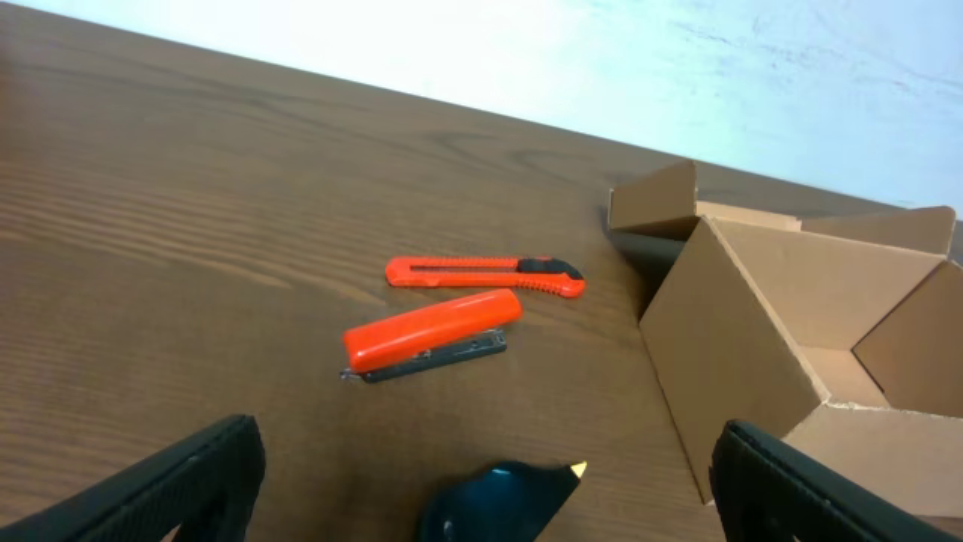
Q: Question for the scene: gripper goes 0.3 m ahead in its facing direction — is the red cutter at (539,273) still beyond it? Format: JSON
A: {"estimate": false}
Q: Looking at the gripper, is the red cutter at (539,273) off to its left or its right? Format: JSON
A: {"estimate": "right"}
